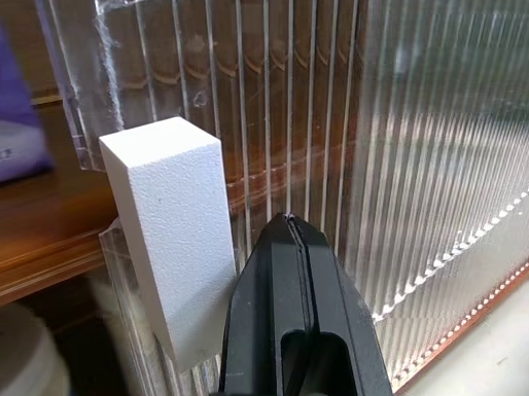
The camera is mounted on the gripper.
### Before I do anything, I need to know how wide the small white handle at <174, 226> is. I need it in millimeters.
23 mm

